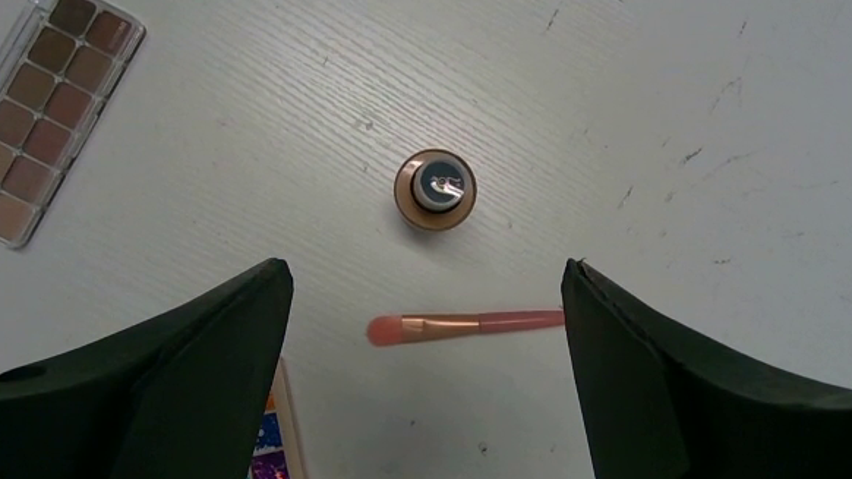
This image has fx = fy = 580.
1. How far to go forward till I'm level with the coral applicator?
Approx. 58 millimeters
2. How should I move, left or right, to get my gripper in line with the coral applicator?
Left
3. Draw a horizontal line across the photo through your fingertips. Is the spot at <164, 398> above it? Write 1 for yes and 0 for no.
0
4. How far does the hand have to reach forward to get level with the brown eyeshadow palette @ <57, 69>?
Approx. 154 millimeters
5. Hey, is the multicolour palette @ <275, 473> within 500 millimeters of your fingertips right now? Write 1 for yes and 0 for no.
1
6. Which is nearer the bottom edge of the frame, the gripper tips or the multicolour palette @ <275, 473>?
The multicolour palette @ <275, 473>
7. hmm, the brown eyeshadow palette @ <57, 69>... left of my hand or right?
Left
